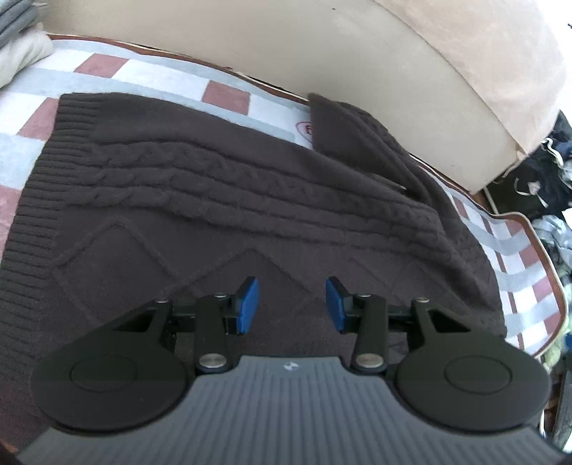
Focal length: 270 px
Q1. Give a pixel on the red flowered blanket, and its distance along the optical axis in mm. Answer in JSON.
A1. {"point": null, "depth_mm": null}

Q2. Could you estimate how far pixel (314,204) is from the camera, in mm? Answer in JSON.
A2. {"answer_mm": 248}

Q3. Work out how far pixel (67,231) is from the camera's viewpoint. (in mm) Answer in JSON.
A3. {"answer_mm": 129}

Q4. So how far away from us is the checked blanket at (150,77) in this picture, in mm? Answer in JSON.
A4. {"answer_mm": 247}

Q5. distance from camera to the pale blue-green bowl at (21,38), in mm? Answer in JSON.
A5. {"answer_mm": null}

